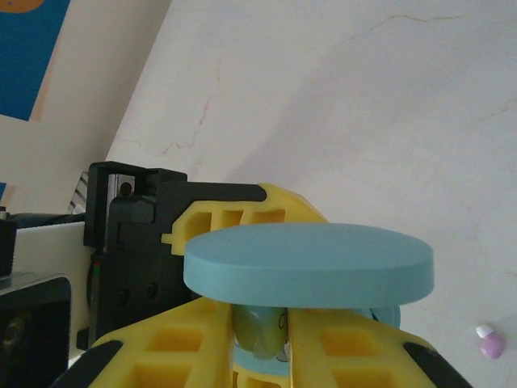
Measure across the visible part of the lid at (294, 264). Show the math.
Actual size ≈ 5.4 cm
Endpoints: (184, 262), (433, 268)
Size in pixels = √((433 - 184)² + (268 - 262)²) = 249 px
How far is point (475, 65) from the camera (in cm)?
31.0
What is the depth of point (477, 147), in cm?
30.2
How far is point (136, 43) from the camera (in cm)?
62.0
